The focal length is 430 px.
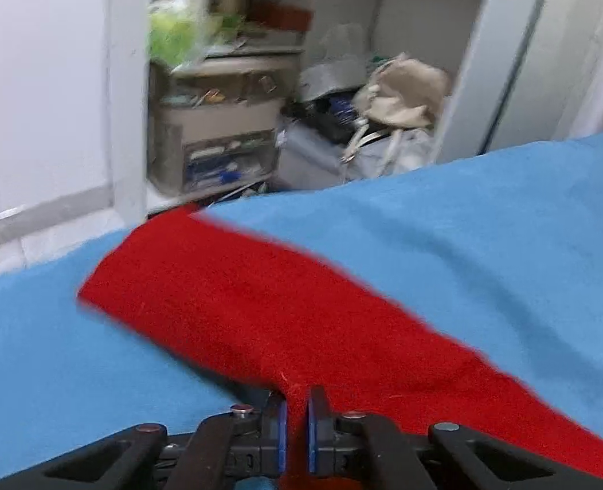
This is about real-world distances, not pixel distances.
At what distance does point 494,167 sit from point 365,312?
275 mm

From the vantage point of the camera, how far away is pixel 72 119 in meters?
0.835

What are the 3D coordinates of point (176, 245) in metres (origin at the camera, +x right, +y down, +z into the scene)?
(-0.060, -0.001, 0.200)

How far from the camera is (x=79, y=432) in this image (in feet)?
0.422

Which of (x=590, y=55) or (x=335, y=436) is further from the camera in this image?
(x=590, y=55)

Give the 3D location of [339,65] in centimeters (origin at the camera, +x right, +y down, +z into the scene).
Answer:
(7.2, -35.3, 77.4)

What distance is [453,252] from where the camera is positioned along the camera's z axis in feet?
0.775

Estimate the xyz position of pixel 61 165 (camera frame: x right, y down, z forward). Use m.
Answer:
(-0.552, -0.199, 0.859)

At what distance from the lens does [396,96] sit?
0.692 metres

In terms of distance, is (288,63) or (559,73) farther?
(559,73)

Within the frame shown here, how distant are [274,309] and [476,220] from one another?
0.173 metres

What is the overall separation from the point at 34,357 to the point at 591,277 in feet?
1.222

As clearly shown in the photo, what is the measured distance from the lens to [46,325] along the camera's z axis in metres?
0.162

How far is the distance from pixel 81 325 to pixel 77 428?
0.050 metres

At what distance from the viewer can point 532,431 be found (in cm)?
14.7

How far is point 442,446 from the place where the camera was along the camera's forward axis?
81 mm

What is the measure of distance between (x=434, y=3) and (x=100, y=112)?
72.4cm

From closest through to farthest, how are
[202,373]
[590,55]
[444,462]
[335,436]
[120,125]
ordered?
[444,462] → [335,436] → [202,373] → [120,125] → [590,55]

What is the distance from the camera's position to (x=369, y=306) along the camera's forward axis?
0.184 m

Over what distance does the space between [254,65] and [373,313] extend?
65.8 cm

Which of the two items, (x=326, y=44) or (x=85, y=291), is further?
(x=326, y=44)

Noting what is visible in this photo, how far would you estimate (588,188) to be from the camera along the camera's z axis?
0.439 meters

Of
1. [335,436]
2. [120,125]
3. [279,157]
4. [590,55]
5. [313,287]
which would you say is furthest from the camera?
[590,55]
